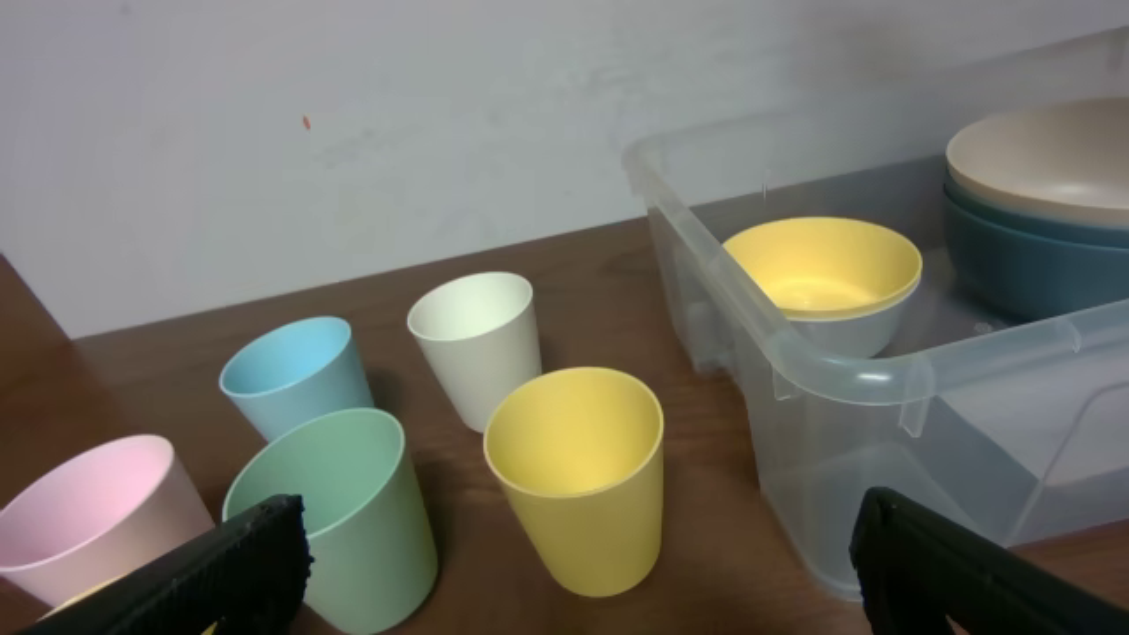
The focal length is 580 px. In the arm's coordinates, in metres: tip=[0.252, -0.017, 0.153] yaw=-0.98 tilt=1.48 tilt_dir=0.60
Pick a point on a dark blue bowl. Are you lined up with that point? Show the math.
Dark blue bowl: pixel (1043, 256)
Spot straight below the gripper: below the image
Gap right in the image ≈ 0.242 m
Gap up in the image ≈ 0.210 m
Image right, in the arm's axes = (cos(yaw), sin(yaw)) = (cos(-0.98), sin(-0.98)) = (0.557, -0.830)
Image up, in the arm's axes = (-sin(yaw), cos(yaw)) = (0.830, 0.557)
Move = gap right * image right + gap up * image up = 0.242 * (0.557, -0.830) + 0.210 * (0.830, 0.557) = (0.309, -0.084) m
Goal = tip + move = (0.252, -0.017) + (0.309, -0.084) = (0.561, -0.101) m
Distance to move = sqrt(0.309^2 + (-0.084)^2) = 0.320 m
Lined up (within 0.02 m)? 0.320 >= 0.02, so no
